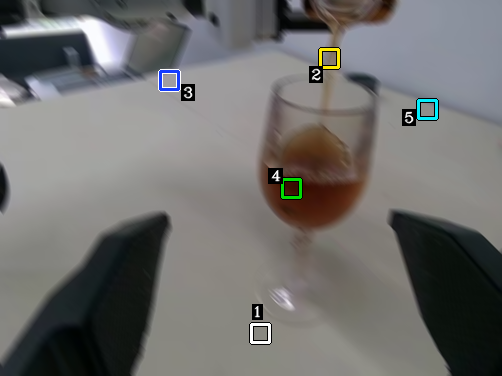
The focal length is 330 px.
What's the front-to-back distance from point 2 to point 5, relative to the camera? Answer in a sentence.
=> Depth difference is 430mm.
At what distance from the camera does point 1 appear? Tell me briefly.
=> 250mm or so.
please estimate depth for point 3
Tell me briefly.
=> About 703mm.
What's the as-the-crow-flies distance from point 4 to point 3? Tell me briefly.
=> Somewhere around 592mm.
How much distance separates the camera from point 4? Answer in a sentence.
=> Point 4 sits about 191mm away.
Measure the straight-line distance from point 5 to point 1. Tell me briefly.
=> About 549mm.
